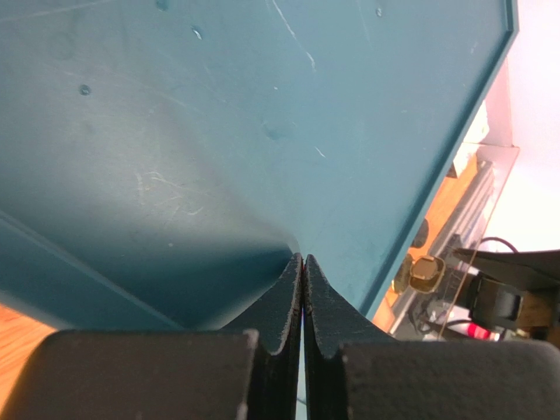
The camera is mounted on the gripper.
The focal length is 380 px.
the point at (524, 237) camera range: 87 centimetres
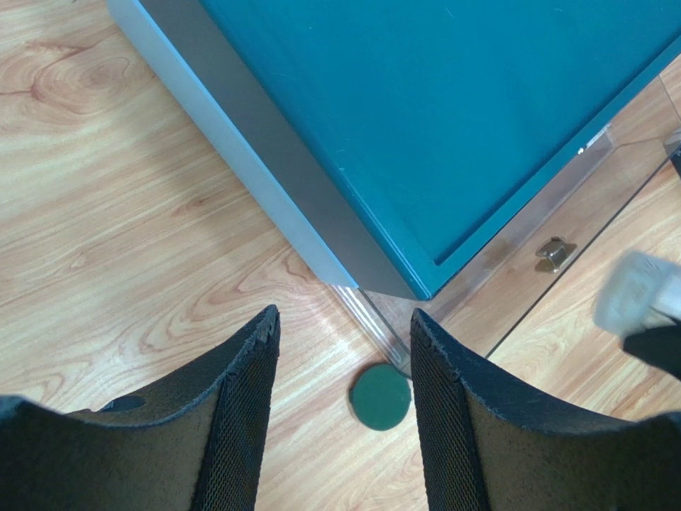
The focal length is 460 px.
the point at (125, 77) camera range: 31 centimetres
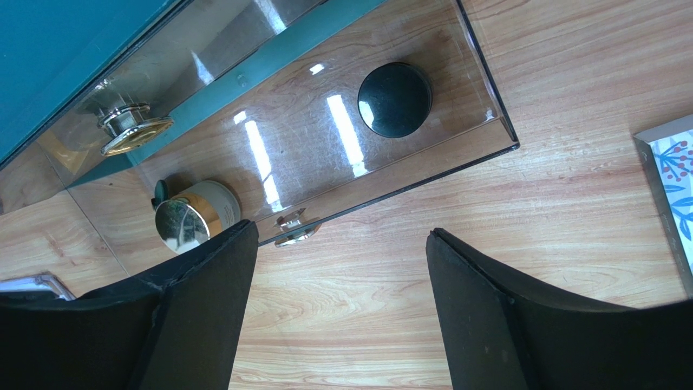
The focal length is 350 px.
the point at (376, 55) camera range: 25 centimetres
